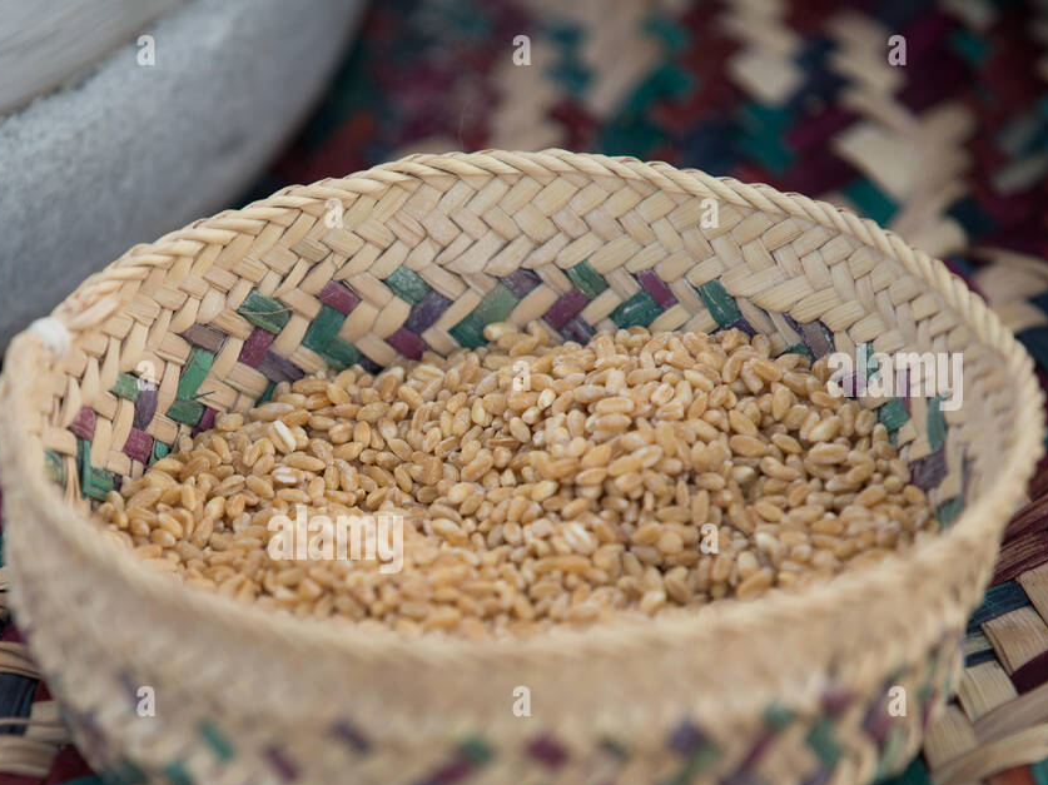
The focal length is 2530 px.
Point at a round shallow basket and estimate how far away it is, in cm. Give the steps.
Position in the image: (440, 697)
Edges: (9, 559), (1018, 502)
Apparent size = sqrt((1018 - 9)**2 + (559 - 502)**2) = 1011 px
Physical size ~ 15.5 cm
Depth = focal length * physical size / apparent size = 2530 * 15.5 / 1011 = 38.8 cm
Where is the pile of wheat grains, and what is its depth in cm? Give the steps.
Position in the image: (532, 487)
Edges: (103, 513), (904, 467)
Apparent size = sqrt((904 - 103)**2 + (513 - 467)**2) = 802 px
Physical size ~ 14.1 cm
Depth = focal length * physical size / apparent size = 2530 * 14.1 / 802 = 44.5 cm
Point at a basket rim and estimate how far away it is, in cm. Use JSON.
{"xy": [536, 647], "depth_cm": 35.8}
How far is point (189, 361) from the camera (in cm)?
46.3
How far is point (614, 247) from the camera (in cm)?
46.9
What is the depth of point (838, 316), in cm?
45.4
